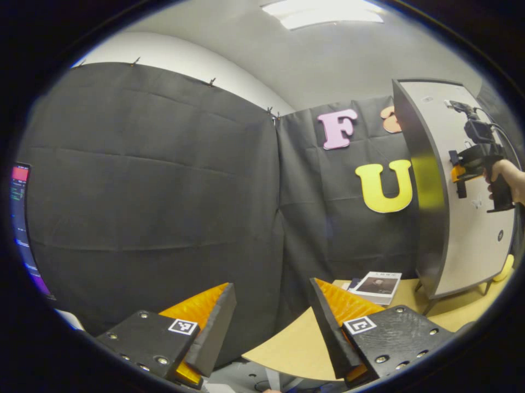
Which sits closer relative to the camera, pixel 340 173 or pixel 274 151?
pixel 340 173

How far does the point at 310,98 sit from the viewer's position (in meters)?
2.412

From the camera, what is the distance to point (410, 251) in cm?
68.7

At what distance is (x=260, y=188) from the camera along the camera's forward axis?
3.578 feet

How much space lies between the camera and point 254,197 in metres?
1.040

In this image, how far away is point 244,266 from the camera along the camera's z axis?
0.874m

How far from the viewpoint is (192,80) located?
76.5cm

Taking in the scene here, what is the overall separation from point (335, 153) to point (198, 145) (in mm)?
844

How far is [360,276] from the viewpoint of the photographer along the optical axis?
861mm

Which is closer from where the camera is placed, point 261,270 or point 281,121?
point 261,270

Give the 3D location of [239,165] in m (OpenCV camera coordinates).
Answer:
(-0.137, -0.208, 0.999)

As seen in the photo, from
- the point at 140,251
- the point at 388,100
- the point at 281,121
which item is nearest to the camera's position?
the point at 140,251

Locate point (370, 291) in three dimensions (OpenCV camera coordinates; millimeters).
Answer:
(420, 428, 497)

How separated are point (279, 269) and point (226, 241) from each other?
0.475 meters

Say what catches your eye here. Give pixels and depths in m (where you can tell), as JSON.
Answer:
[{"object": "pale wooden table", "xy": [298, 349]}, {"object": "white booklet", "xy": [378, 285], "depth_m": 0.523}]

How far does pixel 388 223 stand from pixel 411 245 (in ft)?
0.736

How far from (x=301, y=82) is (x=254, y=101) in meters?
0.980

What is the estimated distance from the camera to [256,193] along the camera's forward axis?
106.0 cm
